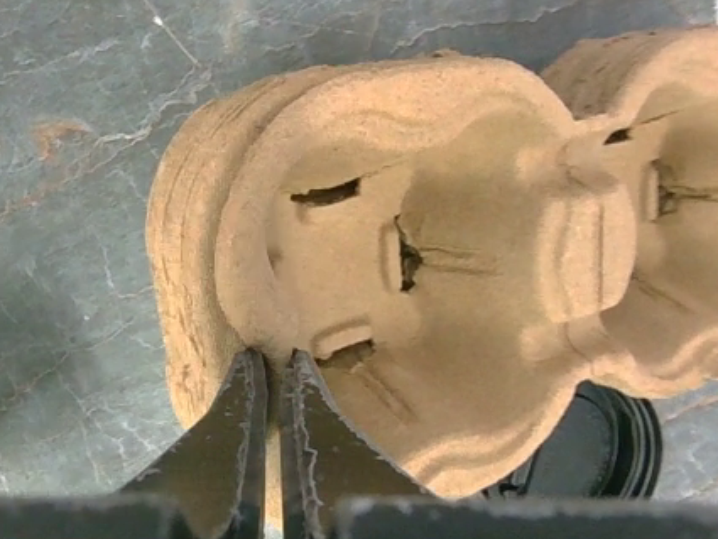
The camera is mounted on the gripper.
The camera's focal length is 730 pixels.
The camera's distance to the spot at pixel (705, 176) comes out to 255 mm.
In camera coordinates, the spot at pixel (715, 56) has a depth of 216 mm.
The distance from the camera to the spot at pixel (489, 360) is 201 mm.
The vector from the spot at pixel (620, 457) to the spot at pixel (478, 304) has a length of 144 mm.
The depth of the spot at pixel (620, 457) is 309 mm.
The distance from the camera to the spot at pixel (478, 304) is 206 mm.
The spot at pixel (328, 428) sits 99 mm from the camera.
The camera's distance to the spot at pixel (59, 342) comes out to 262 mm.
